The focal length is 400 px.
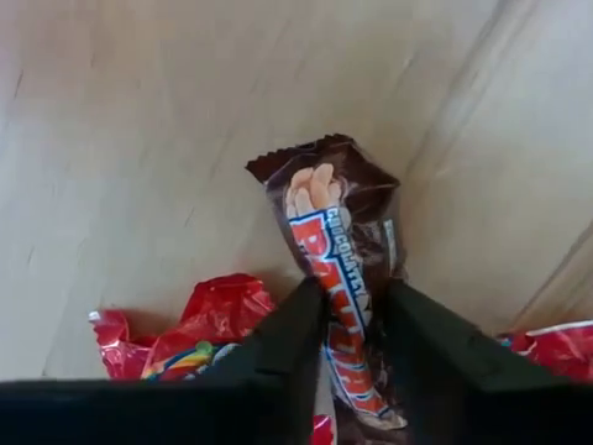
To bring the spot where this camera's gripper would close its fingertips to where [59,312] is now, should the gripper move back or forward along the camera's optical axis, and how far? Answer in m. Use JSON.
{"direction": "forward", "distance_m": 0.030}

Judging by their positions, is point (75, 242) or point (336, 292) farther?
point (75, 242)

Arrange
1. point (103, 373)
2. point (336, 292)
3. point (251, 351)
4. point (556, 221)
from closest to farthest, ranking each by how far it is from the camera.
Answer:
1. point (251, 351)
2. point (336, 292)
3. point (556, 221)
4. point (103, 373)

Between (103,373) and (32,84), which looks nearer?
(32,84)

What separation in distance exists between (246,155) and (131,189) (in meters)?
0.04

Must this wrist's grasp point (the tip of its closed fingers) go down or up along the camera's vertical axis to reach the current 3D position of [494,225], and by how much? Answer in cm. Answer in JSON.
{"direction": "up", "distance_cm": 1.9}

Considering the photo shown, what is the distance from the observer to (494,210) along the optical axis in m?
0.11

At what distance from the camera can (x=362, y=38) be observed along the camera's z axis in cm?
10.4

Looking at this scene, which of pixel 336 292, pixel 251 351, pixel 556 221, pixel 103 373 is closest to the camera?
pixel 251 351

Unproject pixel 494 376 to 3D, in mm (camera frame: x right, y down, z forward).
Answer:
(29, 23, 57)

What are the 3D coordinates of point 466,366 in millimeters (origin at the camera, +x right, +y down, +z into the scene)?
(26, 22, 60)

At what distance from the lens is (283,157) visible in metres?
0.10

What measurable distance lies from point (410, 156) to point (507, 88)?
0.100ft

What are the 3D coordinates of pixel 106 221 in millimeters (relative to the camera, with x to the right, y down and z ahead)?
(-59, 0, 127)

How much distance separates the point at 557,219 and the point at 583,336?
0.04 m

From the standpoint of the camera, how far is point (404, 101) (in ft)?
0.35

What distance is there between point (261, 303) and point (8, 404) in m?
0.08

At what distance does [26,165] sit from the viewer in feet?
0.41

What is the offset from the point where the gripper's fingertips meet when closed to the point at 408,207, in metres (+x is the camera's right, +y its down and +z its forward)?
(0.017, -0.025, 0.007)

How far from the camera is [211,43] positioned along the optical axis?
0.11 m

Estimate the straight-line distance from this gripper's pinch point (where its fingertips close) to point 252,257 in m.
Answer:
0.04

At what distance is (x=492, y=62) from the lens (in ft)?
0.34

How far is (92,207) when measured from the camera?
126mm

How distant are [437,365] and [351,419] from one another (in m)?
0.05

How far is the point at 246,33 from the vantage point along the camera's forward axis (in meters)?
0.11

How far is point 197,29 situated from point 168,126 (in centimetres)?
2.7

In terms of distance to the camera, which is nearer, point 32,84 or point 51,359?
point 32,84
